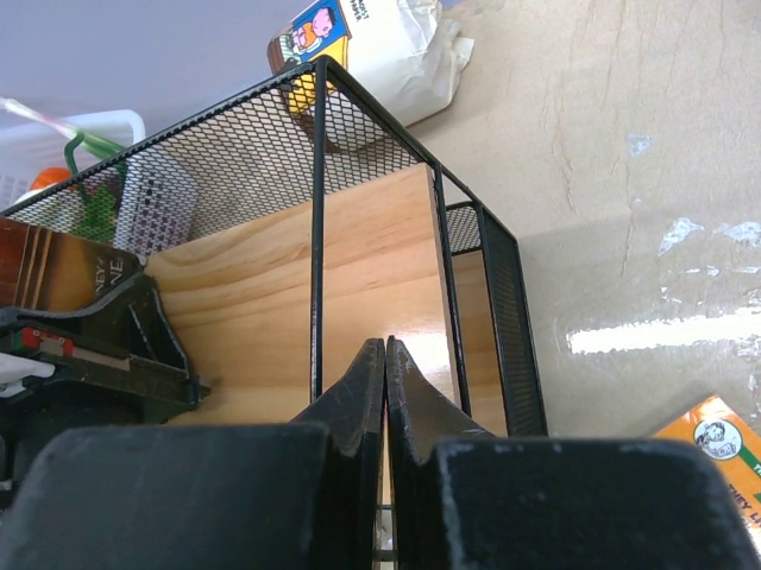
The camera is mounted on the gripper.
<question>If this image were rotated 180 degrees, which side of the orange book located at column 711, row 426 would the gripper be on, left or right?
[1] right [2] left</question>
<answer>1</answer>
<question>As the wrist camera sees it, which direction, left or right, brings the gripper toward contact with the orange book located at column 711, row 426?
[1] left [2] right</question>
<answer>2</answer>
